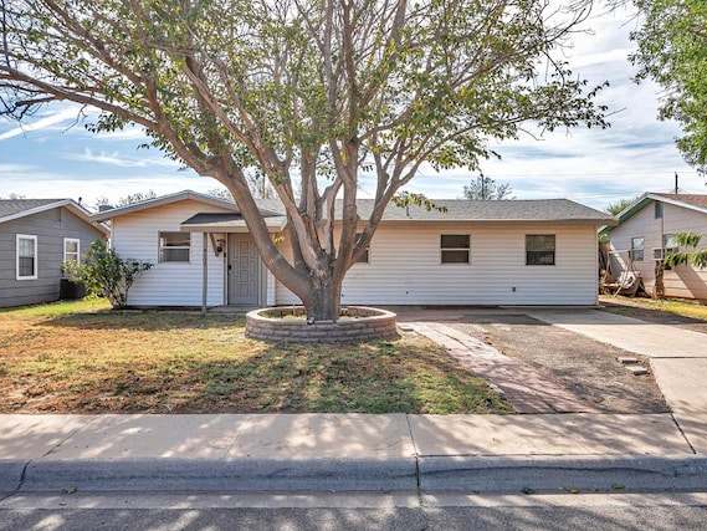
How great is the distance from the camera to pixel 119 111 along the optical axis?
7.35 metres

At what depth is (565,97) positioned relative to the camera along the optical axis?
26.3ft

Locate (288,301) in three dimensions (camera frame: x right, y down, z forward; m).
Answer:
(-1.97, 1.10, 14.65)

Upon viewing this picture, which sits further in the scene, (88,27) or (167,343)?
(167,343)

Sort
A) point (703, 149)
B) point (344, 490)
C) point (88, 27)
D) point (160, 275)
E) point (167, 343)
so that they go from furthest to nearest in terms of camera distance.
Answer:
point (160, 275), point (703, 149), point (167, 343), point (88, 27), point (344, 490)

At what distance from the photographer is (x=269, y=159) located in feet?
26.1

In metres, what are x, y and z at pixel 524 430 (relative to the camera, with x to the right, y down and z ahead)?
(1.44, 1.38, 3.96)

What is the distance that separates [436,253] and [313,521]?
1237 centimetres

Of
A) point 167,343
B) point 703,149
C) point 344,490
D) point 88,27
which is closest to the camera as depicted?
point 344,490

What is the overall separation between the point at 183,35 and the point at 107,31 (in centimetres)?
163

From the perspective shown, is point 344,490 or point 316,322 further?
point 316,322

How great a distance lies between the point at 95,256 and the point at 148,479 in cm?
1213

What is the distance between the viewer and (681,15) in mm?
8740

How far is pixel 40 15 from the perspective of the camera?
6.72m

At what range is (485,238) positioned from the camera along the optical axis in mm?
14658

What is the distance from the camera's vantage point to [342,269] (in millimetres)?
8790

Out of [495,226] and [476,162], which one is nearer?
[476,162]

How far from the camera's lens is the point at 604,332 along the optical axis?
9.23m

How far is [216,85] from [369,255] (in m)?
7.22

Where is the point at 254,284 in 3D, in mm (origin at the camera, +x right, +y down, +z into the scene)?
(-3048, 573, 14785)

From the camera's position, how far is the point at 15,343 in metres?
8.26

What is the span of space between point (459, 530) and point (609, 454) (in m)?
1.48

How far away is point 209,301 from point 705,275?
51.2 feet
